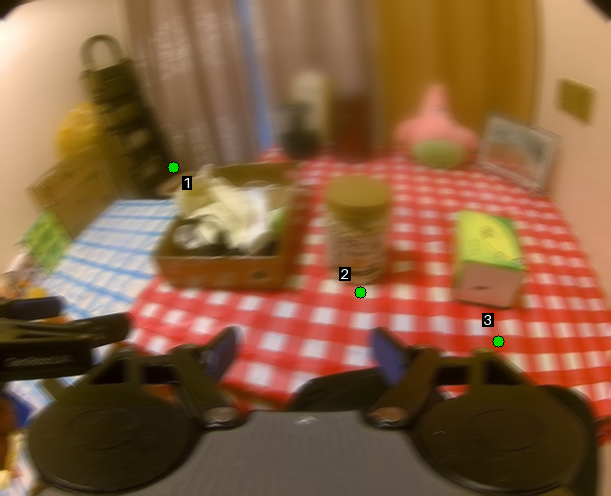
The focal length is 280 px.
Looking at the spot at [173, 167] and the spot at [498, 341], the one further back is the spot at [173, 167].
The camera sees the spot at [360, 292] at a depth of 16.3 inches.
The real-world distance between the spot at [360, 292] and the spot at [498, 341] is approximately 8.5 inches.
